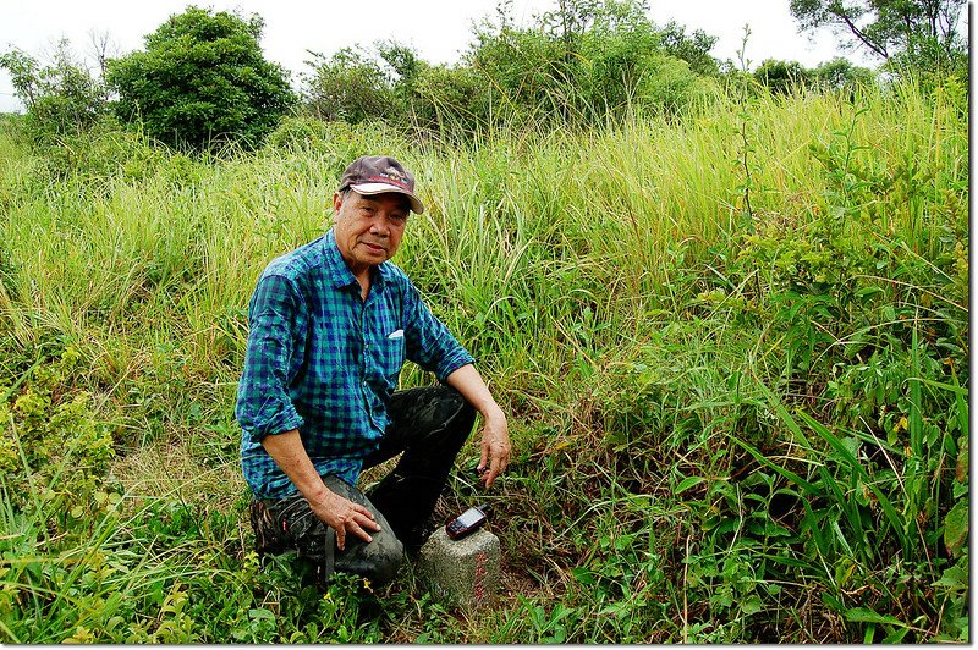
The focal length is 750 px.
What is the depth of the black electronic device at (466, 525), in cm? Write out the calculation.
Edges: (448, 536), (485, 511)
Physical span across the line of sight: about 15.9 cm
Span in the image = sqrt((485 - 448)^2 + (536 - 511)^2) = 45 px
Depth = focal length * physical span / span in the image = 750 * 15.9 / 45 = 265.0 cm
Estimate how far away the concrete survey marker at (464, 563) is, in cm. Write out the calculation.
Edges: (418, 565), (500, 565)
Physical span across the line of sight: about 28.5 cm
Span in the image = 500 - 418 = 82 px
Depth = focal length * physical span / span in the image = 750 * 28.5 / 82 = 260.7 cm
